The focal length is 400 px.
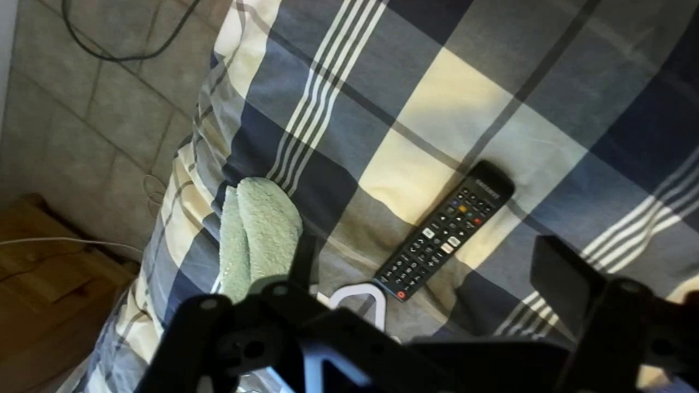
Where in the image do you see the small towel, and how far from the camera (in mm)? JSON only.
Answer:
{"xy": [267, 230], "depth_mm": 435}

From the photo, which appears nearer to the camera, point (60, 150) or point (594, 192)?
point (594, 192)

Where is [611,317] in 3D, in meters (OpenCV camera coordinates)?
(0.061, 0.028, 0.095)

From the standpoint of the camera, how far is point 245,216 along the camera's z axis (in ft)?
1.456

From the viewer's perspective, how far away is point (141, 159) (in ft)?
4.913

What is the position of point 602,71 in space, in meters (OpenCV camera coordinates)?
(0.200, -0.103, 0.322)

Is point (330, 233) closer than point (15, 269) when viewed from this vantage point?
Yes

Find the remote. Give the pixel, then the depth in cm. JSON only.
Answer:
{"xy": [448, 232], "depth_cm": 38.4}

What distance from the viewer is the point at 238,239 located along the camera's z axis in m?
0.457

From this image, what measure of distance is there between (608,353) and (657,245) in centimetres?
34.7

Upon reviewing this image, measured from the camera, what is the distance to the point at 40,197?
5.803 feet

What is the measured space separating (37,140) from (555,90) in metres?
1.970

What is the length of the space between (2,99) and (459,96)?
1.968m

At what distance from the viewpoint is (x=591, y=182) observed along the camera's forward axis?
345 mm

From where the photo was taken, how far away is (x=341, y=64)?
0.374 meters

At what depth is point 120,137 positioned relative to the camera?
149.3 centimetres

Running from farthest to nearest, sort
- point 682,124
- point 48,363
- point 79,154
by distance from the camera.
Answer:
point 79,154 > point 48,363 > point 682,124

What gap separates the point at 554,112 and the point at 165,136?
136.9 centimetres

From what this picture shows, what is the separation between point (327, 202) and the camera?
0.437m
